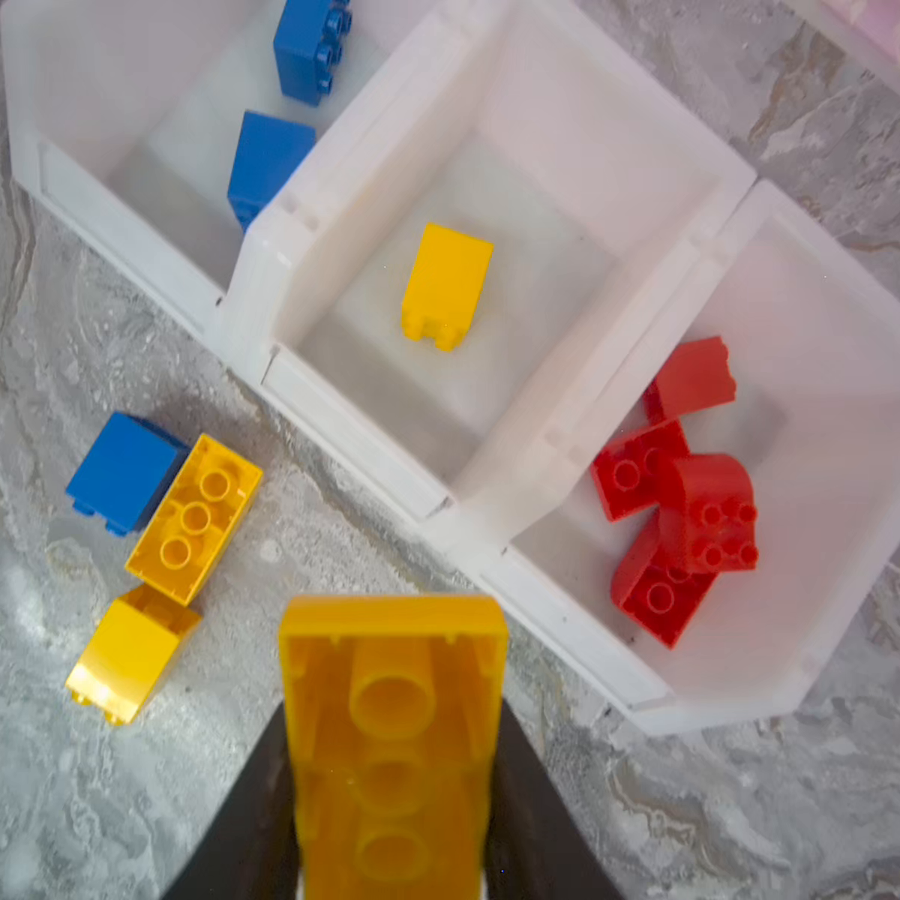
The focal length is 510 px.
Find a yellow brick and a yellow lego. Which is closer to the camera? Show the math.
Yellow brick: pixel (145, 626), depth ≈ 21.1 cm
Yellow lego: pixel (391, 664), depth ≈ 7.2 cm
Comparison: 7.2 < 21.1
Closer to the camera: yellow lego
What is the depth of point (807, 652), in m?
0.183
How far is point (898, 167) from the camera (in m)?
0.285
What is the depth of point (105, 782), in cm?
23.6
